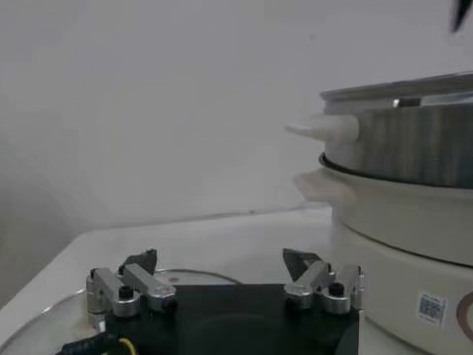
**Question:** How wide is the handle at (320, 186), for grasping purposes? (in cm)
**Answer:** 2.8 centimetres

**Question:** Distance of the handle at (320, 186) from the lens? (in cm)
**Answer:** 30.5 centimetres

